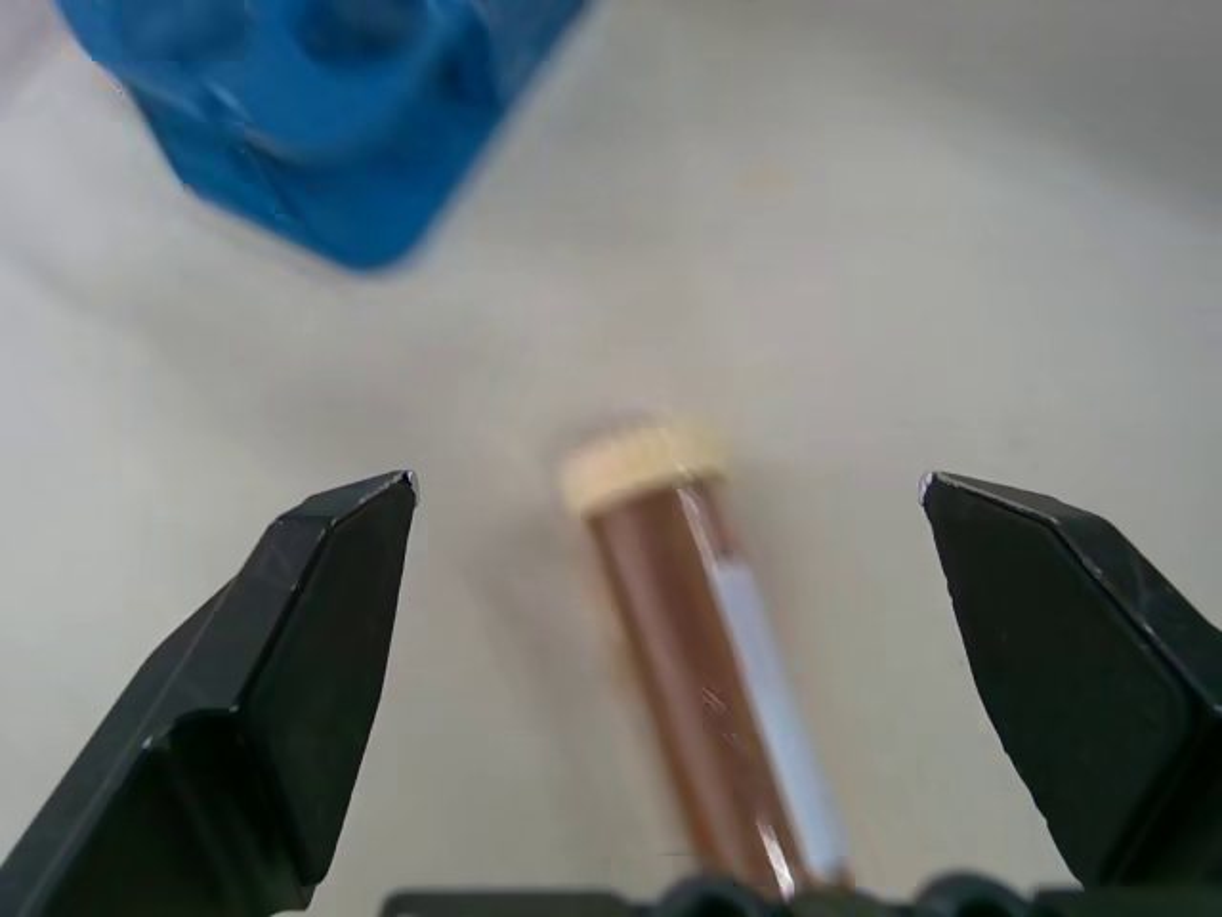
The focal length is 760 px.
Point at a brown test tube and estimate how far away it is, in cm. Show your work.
Location: (642, 486)
Edge pixels: (644, 684), (774, 644)
Size in pixels = √((774 - 644)² + (684 - 644)²) = 136 px
Actual size ≈ 2.7 cm
Distance from the camera = focal length · actual size / size in pixels = 760 · 2.7 / 136 = 15.1 cm
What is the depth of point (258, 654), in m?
0.062
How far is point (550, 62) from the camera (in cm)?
21.8
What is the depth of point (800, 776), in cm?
14.4
